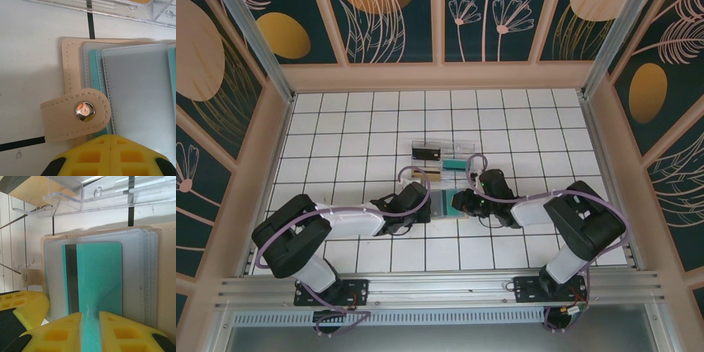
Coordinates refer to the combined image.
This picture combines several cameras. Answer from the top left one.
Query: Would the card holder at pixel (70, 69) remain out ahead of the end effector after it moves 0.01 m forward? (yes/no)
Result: yes
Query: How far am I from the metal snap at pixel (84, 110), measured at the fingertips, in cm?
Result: Roughly 3.6 cm.
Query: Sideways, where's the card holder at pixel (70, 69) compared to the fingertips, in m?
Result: 0.026 m left, approximately.
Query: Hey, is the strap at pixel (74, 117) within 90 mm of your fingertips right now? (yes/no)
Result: yes
